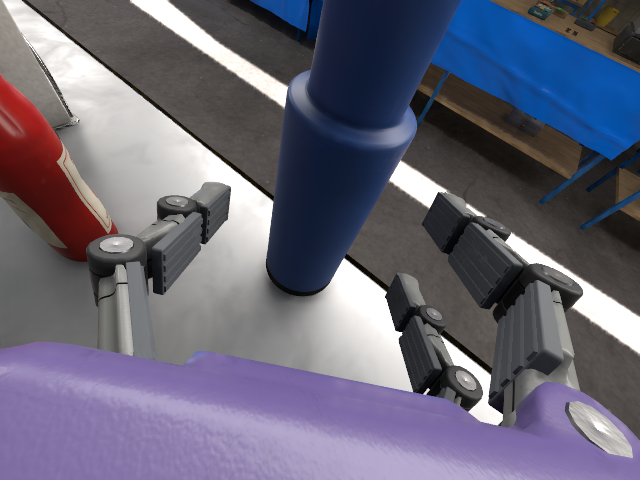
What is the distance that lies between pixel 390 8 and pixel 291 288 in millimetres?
225

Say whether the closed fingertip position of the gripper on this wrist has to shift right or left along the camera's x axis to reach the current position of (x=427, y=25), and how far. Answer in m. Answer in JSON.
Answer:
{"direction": "right", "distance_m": 0.040}

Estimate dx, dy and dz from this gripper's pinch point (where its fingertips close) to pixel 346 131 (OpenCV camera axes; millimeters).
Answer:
(12, -51, -12)

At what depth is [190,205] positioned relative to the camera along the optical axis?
0.379ft

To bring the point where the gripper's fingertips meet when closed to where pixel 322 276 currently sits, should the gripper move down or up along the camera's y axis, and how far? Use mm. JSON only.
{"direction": "down", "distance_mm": 36}

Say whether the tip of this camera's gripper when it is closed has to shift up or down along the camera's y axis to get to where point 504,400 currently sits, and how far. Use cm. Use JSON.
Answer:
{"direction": "down", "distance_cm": 3.5}

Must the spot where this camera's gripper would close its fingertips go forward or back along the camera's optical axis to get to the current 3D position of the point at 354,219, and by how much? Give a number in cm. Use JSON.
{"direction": "forward", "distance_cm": 4.0}

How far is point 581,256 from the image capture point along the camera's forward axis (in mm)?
1843

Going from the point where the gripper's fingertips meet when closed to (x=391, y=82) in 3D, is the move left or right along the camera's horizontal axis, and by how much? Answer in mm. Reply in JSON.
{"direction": "right", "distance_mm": 30}

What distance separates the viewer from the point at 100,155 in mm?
334

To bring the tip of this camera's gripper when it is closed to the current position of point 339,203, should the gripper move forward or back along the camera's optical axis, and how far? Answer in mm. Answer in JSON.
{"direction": "forward", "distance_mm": 20}

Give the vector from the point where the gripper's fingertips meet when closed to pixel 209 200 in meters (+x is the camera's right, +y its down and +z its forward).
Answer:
(-0.051, -0.016, -0.022)

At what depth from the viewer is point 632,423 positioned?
49.79 inches

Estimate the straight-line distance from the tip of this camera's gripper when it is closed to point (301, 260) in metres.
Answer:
0.08

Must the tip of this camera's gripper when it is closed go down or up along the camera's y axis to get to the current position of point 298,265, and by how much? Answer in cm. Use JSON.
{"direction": "down", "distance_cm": 2.4}

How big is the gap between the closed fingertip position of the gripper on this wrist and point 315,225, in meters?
0.04

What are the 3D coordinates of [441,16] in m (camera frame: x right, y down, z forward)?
(0.046, -0.084, 0.103)

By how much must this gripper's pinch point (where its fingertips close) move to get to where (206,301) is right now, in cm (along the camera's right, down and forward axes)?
(-11.0, 6.2, 11.9)

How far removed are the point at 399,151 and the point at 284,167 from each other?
69mm

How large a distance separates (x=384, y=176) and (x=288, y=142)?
5.8cm
